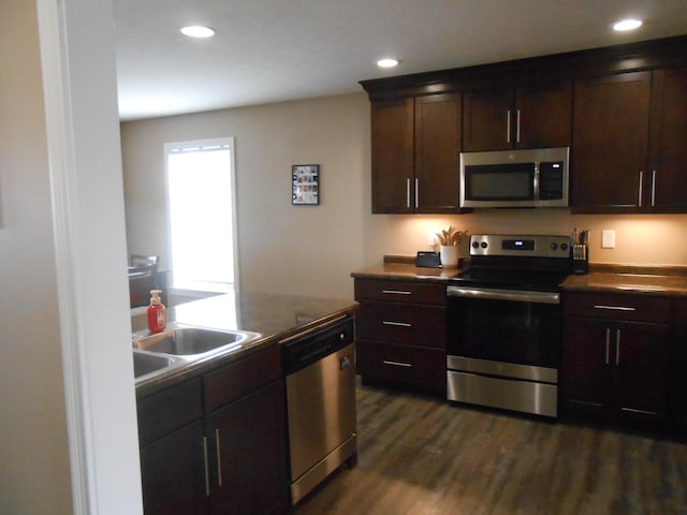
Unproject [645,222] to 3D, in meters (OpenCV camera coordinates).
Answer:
(2.01, -0.23, 3.49)

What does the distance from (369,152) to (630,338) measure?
2.38 metres

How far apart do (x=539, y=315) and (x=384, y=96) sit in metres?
1.96

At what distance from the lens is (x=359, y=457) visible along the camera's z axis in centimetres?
290

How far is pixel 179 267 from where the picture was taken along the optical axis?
5.61m

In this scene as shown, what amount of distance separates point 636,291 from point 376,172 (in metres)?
1.97

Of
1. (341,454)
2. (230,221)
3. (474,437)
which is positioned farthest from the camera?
(230,221)

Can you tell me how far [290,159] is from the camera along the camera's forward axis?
15.7ft

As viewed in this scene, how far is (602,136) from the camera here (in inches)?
130

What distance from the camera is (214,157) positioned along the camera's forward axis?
521 cm

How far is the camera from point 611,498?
247 cm

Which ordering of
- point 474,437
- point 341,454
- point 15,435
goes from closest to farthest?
1. point 15,435
2. point 341,454
3. point 474,437

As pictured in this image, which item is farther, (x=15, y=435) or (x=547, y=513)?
(x=547, y=513)

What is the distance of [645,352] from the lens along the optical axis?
3059 millimetres

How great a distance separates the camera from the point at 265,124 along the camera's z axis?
15.9 ft

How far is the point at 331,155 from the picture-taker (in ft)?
15.0

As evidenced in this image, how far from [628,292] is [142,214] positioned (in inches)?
188

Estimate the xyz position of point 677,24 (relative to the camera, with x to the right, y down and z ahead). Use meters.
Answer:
(1.78, -1.24, 2.79)

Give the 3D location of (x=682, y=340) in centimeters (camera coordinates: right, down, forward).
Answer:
(191, 47, 296)

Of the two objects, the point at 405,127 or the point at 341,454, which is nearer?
the point at 341,454

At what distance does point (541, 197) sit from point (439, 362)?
1.31m

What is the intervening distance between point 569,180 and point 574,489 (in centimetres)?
189

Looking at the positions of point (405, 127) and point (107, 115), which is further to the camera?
point (405, 127)
